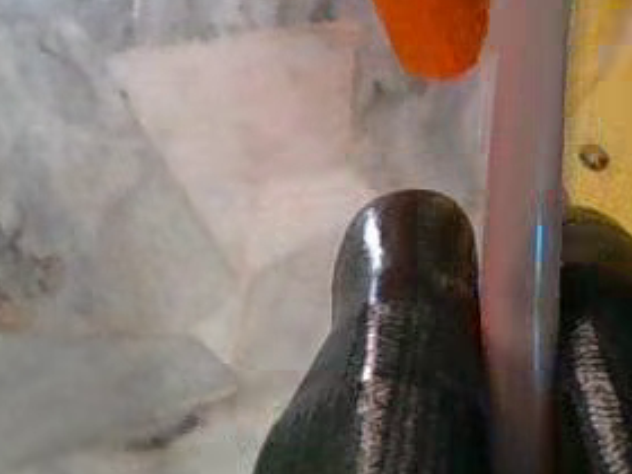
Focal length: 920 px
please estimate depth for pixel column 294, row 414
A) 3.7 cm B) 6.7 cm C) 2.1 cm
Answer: B)
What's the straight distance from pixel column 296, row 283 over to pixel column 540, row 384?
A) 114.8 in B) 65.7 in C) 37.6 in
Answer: C)
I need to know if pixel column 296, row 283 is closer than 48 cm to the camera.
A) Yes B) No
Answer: B)
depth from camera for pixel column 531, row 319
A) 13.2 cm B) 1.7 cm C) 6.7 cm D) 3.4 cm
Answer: C)
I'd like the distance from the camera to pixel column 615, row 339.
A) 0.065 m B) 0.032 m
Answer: A)
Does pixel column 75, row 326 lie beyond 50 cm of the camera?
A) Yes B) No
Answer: A)
